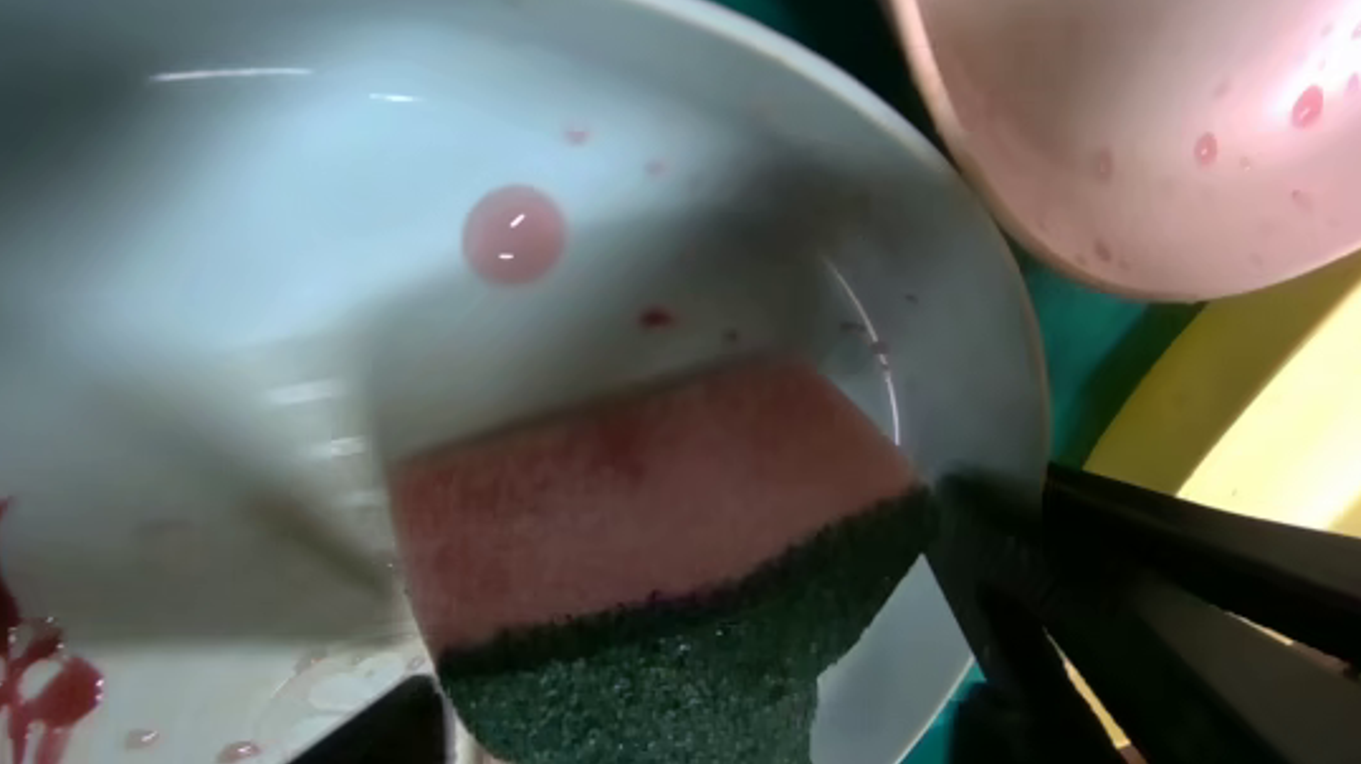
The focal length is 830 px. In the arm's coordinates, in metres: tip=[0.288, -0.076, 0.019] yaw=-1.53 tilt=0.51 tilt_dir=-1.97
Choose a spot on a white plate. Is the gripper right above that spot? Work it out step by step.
White plate: at (203, 145)
Where the gripper would land: (689, 718)
Gap right in the picture ≈ -0.029 m
Gap up in the picture ≈ 0.063 m
Picture right, in the arm's axes = (cos(yaw), sin(yaw)) = (cos(-1.53), sin(-1.53)) = (0.041, -0.999)
Picture up, in the arm's axes = (-sin(yaw), cos(yaw)) = (0.999, 0.041)
Move = gap right × picture right + gap up × picture up = -0.029 × (0.041, -0.999) + 0.063 × (0.999, 0.041) = (0.062, 0.032) m
Goal = tip + move = (0.288, -0.076) + (0.062, 0.032) = (0.350, -0.044) m
Distance to move = √(0.062² + 0.032²) = 0.070 m
Lined up (within 0.02 m)? 0.070 ≥ 0.02, so no
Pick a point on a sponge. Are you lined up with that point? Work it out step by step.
Sponge: at (664, 542)
Where the gripper would land: (689, 718)
Gap right in the picture ≈ -0.001 m
Gap up in the picture ≈ 0.026 m
Picture right, in the arm's axes = (cos(yaw), sin(yaw)) = (cos(-1.53), sin(-1.53)) = (0.041, -0.999)
Picture up, in the arm's axes = (-sin(yaw), cos(yaw)) = (0.999, 0.041)
Move = gap right × picture right + gap up × picture up = -0.001 × (0.041, -0.999) + 0.026 × (0.999, 0.041) = (0.026, 0.002) m
Goal = tip + move = (0.288, -0.076) + (0.026, 0.002) = (0.314, -0.074) m
Distance to move = √(0.026² + 0.002²) = 0.026 m
Lined up (within 0.02 m)? 0.026 ≥ 0.02, so no
